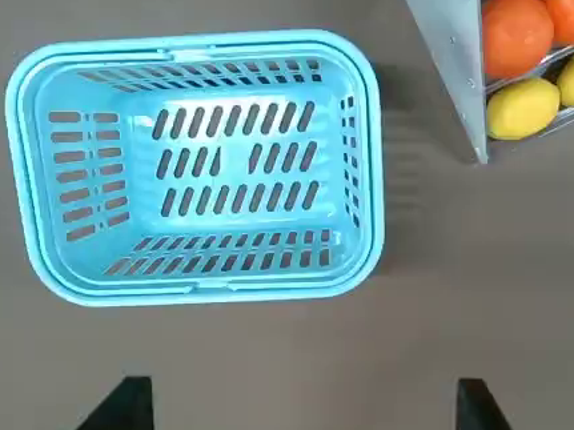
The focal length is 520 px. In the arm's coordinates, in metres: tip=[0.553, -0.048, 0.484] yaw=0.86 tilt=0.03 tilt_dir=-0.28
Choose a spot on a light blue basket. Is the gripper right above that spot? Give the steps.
Light blue basket: at (193, 41)
Spot straight below the gripper: (330, 200)
Error right in the image: about -0.112 m
Error up in the image: about 0.156 m
Image right, in the arm's axes = (cos(yaw), sin(yaw)) = (cos(0.86), sin(0.86)) = (0.652, 0.758)
Image up, in the arm's axes = (-sin(yaw), cos(yaw)) = (-0.758, 0.652)
Move = error right * image right + error up * image up = -0.112 * (0.652, 0.758) + 0.156 * (-0.758, 0.652) = (-0.191, 0.017) m
Target = tip + move = (0.553, -0.048) + (-0.191, 0.017) = (0.362, -0.031) m
Distance to move = sqrt((-0.191)^2 + 0.017^2) = 0.192 m
Lined up (within 0.02 m)? 0.192 >= 0.02, so no
